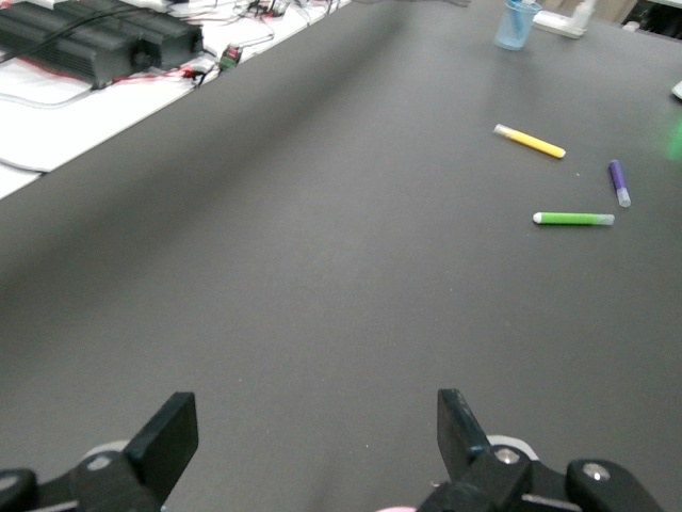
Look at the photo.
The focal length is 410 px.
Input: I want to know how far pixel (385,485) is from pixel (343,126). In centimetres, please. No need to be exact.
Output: Looks like 56 centimetres.
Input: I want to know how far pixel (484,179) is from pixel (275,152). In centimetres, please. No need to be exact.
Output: Looks like 33 centimetres.
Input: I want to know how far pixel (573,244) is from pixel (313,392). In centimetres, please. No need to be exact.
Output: Looks like 43 centimetres.
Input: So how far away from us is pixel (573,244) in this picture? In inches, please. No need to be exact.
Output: Approximately 23 inches.
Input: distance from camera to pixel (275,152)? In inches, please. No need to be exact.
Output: Approximately 25 inches.
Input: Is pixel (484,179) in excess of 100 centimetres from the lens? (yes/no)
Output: no
